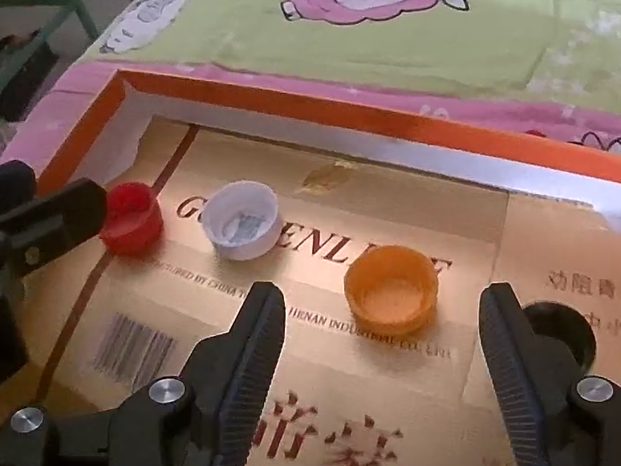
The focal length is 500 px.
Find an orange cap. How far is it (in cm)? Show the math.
Position in the image: (392, 288)
Opposite edges: (391, 245), (391, 340)
Size in the image = 340 - 245 = 95 px
True size ≈ 3.2 cm
Depth = focal length * true size / size in the image = 500 * 3.2 / 95 = 16.8 cm
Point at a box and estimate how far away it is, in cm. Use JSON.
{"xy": [475, 139], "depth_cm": 17.7}
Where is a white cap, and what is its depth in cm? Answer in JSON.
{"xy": [239, 220], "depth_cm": 18.4}
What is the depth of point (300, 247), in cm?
18.2
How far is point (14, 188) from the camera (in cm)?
14.6
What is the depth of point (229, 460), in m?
0.069
